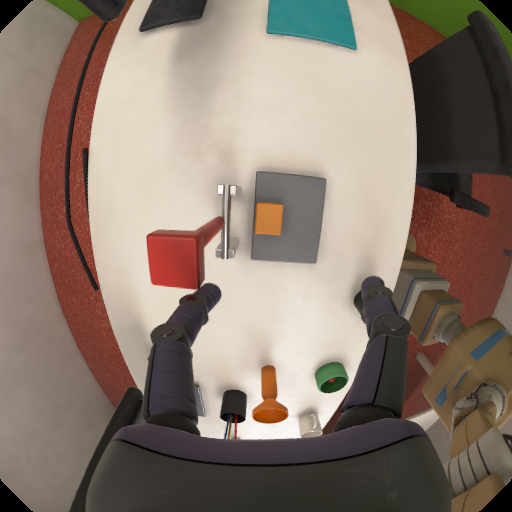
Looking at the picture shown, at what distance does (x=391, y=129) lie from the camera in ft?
1.104

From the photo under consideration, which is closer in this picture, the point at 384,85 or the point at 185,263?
the point at 185,263

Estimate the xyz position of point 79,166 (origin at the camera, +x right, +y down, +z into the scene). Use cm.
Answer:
(-133.6, -67.8, 103.4)

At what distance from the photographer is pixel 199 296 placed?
0.121 m

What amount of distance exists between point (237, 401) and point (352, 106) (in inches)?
33.84

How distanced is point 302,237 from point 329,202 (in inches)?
3.75

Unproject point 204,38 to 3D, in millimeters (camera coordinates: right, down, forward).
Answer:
(-121, -510, 272)

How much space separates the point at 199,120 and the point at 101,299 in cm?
171.2

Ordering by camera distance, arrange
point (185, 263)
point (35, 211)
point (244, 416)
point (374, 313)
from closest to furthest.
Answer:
1. point (374, 313)
2. point (185, 263)
3. point (244, 416)
4. point (35, 211)

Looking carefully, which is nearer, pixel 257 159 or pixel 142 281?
pixel 257 159

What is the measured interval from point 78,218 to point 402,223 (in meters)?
1.914

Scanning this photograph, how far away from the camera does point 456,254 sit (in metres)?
1.206

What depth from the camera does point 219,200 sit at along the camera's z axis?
401mm

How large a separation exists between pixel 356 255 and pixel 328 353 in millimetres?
301

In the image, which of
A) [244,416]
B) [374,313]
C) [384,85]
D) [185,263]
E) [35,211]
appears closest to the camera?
[374,313]

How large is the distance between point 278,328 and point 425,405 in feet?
14.026

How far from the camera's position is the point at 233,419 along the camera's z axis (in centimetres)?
53.1

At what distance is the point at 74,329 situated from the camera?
1.528m

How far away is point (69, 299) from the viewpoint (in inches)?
55.20

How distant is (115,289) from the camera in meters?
0.472

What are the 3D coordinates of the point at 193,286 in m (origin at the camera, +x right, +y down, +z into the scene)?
(-0.044, 0.022, 0.139)

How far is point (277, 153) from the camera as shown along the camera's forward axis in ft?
1.212
